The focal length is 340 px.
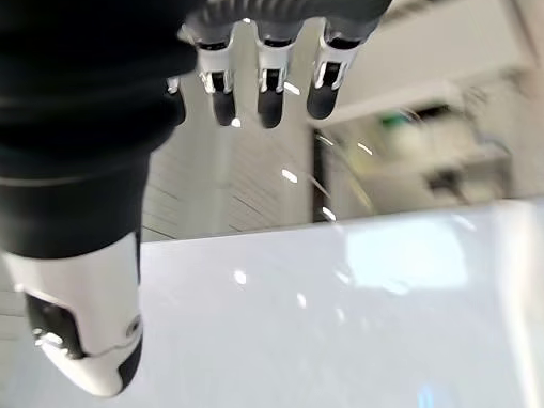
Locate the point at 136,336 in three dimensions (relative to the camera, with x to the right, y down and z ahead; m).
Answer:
(-0.036, 0.036, 0.088)

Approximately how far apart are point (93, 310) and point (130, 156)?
3.7 centimetres

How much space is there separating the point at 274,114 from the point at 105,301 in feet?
0.45

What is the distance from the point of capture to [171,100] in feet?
0.21

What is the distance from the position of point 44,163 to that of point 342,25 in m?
0.10

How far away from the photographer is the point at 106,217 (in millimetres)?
64

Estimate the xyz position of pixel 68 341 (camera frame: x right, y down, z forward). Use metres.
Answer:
(-0.046, 0.031, 0.073)

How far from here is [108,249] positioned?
0.223 ft

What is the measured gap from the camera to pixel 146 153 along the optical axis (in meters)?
0.06

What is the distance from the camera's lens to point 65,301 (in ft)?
0.22

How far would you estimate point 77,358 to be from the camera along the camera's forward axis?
7.8 centimetres

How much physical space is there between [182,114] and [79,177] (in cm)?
2.8

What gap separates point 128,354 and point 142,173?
0.170ft

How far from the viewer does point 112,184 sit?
61mm

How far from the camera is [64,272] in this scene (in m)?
0.06

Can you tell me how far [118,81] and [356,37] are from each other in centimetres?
10.0

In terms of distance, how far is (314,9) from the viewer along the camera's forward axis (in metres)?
0.09

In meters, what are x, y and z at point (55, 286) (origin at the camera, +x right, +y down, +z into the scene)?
(-0.043, 0.016, 0.064)
